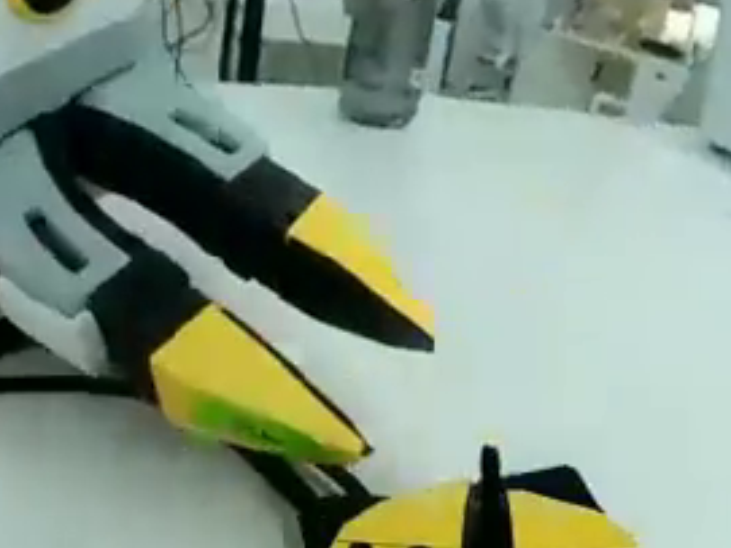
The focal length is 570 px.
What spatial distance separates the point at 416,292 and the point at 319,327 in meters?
0.05

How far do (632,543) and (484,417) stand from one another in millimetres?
96

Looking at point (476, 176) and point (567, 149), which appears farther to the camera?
point (567, 149)

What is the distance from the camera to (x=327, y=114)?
0.50m

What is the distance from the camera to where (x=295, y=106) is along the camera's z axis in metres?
0.51

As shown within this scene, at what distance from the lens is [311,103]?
1.732ft

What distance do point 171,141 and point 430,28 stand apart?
360mm

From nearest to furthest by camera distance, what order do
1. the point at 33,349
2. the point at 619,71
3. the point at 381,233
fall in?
the point at 33,349, the point at 381,233, the point at 619,71

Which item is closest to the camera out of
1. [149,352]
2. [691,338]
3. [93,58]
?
[149,352]

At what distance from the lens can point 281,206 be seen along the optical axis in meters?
0.15

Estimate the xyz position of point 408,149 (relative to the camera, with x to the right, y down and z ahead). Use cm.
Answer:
(3.2, -9.5, 43.0)

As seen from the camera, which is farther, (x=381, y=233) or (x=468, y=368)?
(x=381, y=233)

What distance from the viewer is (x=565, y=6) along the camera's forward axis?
384.3 cm

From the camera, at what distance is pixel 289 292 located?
0.16 meters

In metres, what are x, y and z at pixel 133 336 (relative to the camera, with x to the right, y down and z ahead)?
(-0.053, 0.015, 0.122)

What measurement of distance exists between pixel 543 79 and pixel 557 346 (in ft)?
12.66

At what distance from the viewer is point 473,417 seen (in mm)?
174

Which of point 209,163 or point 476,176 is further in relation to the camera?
point 476,176

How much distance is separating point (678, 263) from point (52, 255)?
1.009 ft

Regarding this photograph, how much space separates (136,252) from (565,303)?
18.3 cm

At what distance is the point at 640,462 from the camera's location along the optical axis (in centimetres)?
15.6

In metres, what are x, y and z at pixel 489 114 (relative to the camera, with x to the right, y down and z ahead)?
(0.134, -0.175, 0.599)

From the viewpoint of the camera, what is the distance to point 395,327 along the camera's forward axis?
0.490ft
